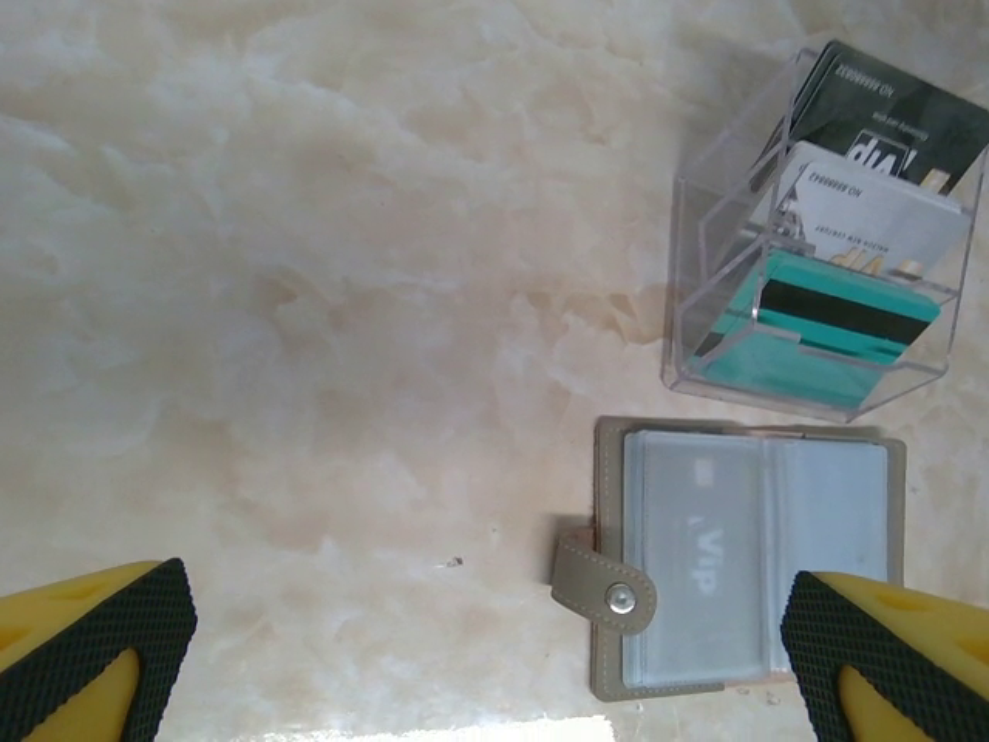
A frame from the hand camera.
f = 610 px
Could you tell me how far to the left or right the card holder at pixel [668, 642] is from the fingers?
Roughly 6.7 cm right for the card holder at pixel [668, 642].
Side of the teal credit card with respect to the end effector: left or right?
My answer: right.
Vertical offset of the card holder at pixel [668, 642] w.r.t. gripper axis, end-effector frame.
Roughly 11.7 cm down.
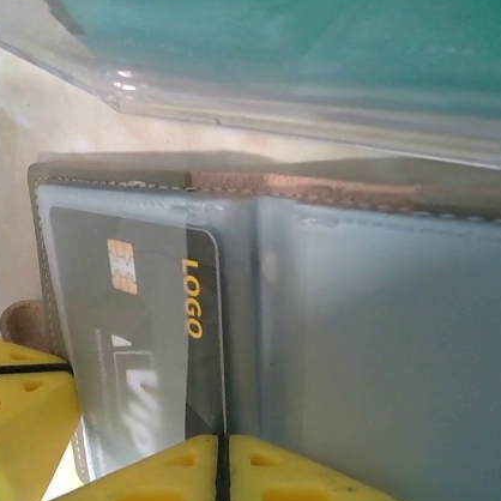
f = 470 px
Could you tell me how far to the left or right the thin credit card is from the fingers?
Roughly 1.8 cm left for the thin credit card.
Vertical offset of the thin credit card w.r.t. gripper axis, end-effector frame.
Roughly 3.0 cm up.
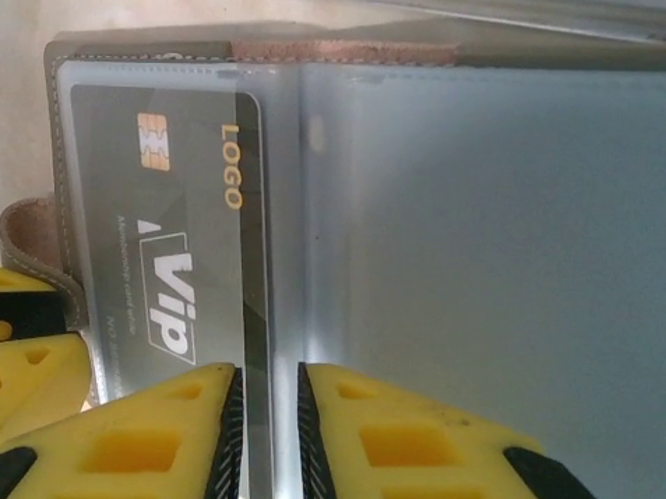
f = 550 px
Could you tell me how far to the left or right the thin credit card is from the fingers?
Roughly 1.9 cm left for the thin credit card.
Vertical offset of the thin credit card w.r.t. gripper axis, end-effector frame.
Roughly 3.0 cm up.
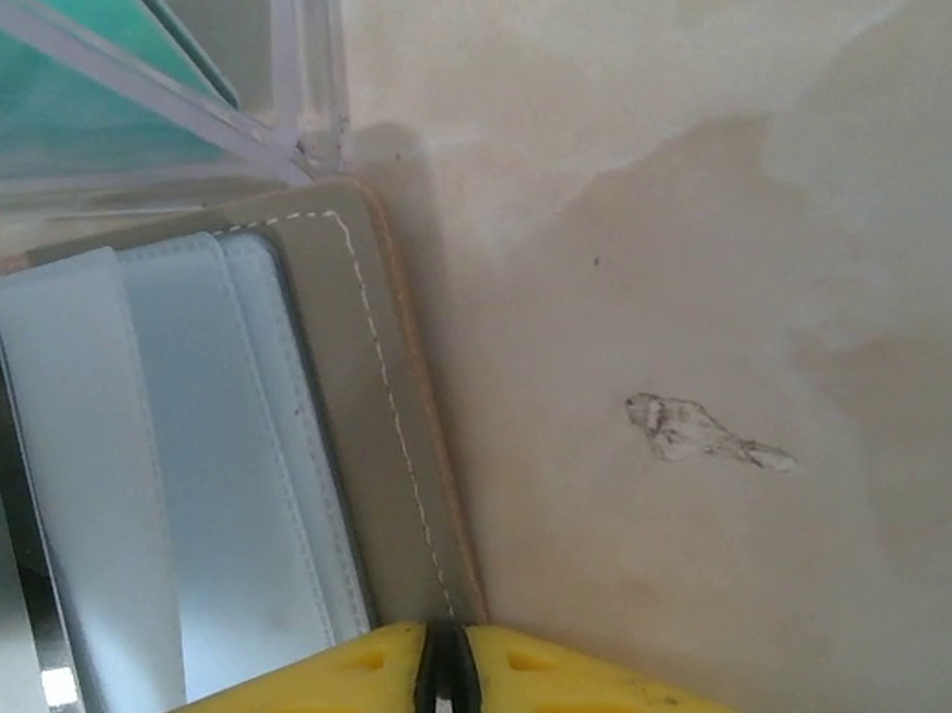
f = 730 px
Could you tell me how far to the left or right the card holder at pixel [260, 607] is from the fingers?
Roughly 2.4 cm left for the card holder at pixel [260, 607].
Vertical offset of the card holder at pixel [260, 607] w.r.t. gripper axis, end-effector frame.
Roughly 0.8 cm up.
